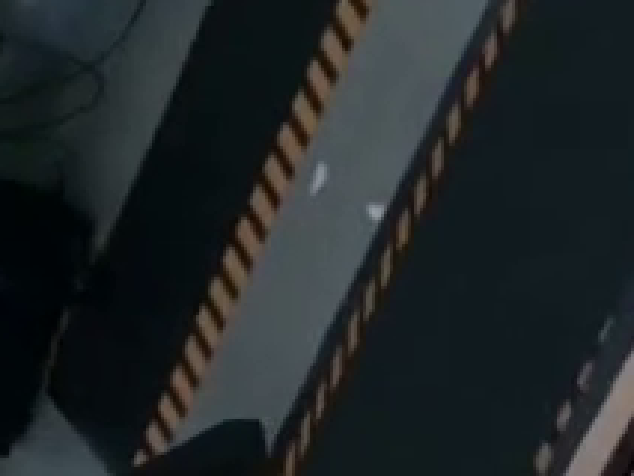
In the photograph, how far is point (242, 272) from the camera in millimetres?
1821

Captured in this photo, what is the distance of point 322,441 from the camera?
1566mm

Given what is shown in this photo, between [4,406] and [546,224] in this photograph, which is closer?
[546,224]

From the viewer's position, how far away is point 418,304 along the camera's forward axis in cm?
147.6

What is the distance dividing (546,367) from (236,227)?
2.516 ft

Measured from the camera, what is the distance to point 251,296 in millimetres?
1788

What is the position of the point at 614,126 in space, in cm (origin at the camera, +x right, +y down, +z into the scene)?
(40.3, -15.5, 128.1)

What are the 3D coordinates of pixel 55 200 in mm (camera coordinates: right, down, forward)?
(-550, -74, 2283)

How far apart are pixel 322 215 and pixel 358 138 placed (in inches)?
5.70

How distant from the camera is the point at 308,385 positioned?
5.321 ft

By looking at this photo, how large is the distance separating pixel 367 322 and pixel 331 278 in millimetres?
121

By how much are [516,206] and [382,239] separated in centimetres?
26.8

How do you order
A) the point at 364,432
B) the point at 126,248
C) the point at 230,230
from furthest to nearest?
the point at 126,248
the point at 230,230
the point at 364,432

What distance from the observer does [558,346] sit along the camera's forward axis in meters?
1.267

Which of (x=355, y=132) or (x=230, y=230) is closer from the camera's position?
(x=355, y=132)

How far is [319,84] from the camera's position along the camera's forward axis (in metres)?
1.783

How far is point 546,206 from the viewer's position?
133.5 centimetres

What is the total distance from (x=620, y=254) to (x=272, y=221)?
0.738 m

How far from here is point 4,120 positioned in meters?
2.523

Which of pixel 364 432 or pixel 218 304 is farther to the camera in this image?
pixel 218 304

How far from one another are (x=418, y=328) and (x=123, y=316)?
81.6cm

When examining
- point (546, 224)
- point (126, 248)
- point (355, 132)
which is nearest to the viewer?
point (546, 224)

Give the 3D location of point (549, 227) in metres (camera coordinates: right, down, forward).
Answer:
(0.322, -0.016, 1.322)
